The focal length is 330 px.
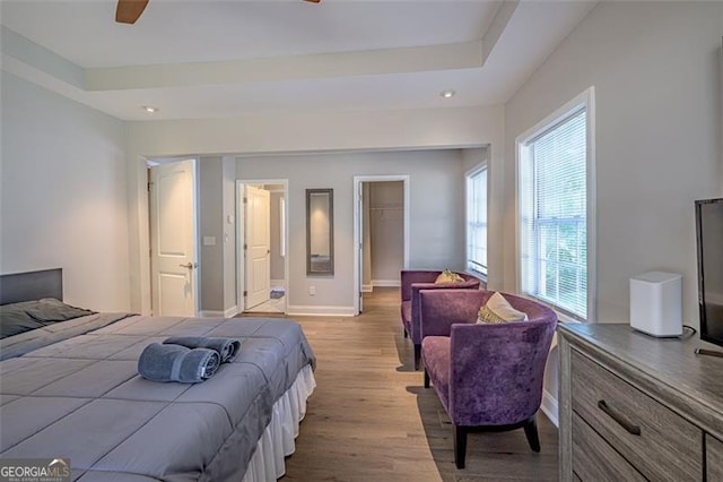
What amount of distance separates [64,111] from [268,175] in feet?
8.16

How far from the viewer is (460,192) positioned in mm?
4926

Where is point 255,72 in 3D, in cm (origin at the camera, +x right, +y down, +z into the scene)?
(-86, -137, 269)

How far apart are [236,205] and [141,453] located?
4529mm

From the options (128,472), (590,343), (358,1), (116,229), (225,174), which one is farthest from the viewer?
(225,174)

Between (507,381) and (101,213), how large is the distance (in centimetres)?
389

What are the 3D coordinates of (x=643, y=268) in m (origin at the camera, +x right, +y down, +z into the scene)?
(1.27, 0.12, 1.48)

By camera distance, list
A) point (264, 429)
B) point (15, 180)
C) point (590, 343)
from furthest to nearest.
point (15, 180), point (264, 429), point (590, 343)

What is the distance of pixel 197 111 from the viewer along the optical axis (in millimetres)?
3338

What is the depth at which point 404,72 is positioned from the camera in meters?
2.54

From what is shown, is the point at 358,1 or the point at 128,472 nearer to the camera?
the point at 128,472

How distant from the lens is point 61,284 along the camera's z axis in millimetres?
2848

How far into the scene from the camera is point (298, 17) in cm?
215

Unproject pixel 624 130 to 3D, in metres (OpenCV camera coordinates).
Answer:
(1.26, -0.53, 1.58)

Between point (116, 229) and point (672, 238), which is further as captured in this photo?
point (116, 229)

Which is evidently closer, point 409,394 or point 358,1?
point 358,1

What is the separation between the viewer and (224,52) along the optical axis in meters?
2.59

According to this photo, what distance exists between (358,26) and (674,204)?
206 cm

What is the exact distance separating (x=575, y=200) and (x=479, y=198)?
2320 millimetres

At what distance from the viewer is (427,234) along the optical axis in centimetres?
504

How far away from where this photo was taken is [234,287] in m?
5.08

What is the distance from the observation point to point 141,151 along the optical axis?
3639mm

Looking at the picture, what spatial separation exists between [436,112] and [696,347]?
2.75m
